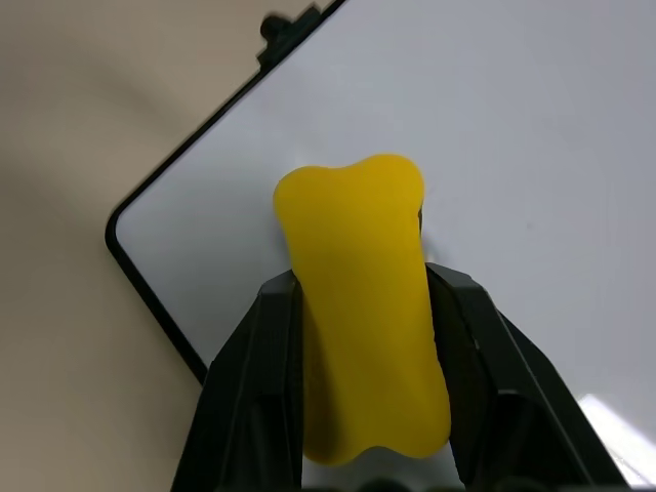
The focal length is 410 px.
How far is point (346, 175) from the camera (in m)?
0.094
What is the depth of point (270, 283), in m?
0.088
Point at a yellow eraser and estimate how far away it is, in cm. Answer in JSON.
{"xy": [361, 296], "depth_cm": 8.6}
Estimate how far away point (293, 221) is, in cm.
9.3
